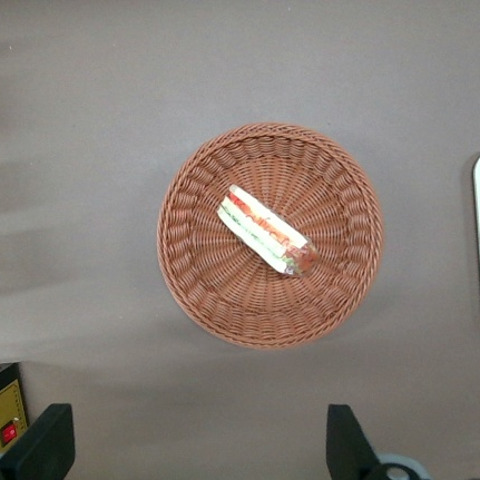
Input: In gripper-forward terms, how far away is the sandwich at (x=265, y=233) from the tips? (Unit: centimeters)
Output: Looks like 36.7 cm.
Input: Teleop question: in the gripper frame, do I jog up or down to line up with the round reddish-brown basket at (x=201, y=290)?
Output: Move the gripper down.
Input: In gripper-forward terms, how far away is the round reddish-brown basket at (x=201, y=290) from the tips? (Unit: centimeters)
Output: Looks like 44.3 cm.
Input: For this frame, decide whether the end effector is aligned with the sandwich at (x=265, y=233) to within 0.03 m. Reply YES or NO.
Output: NO.
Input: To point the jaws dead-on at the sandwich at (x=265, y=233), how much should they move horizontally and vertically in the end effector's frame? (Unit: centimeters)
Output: It's 5.0 cm right and 4.0 cm up.
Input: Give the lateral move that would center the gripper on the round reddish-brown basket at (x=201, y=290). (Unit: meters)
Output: Looks like 0.034 m left.
